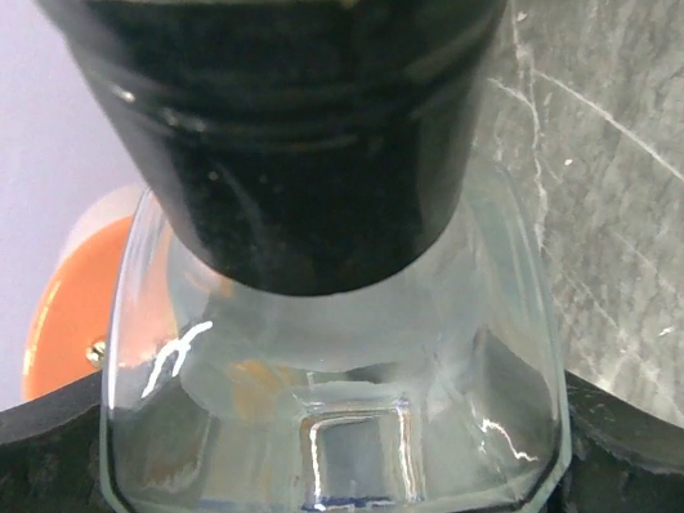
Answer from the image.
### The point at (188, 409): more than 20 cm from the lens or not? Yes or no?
no

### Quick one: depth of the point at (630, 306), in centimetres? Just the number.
27.2

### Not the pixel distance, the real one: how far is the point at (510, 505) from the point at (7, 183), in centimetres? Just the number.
60.1

